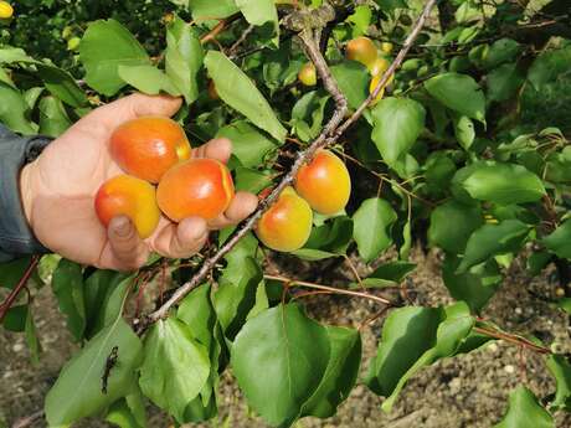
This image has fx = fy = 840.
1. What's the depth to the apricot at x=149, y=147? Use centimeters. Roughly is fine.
about 55 cm
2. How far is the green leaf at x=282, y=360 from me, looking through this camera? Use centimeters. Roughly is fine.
about 49 cm
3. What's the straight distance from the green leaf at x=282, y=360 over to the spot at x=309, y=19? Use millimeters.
about 209 mm
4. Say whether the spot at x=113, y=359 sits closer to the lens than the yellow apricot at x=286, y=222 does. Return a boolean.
true
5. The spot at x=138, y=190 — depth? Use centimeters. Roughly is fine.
about 56 cm
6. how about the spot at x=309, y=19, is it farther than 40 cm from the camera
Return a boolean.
true
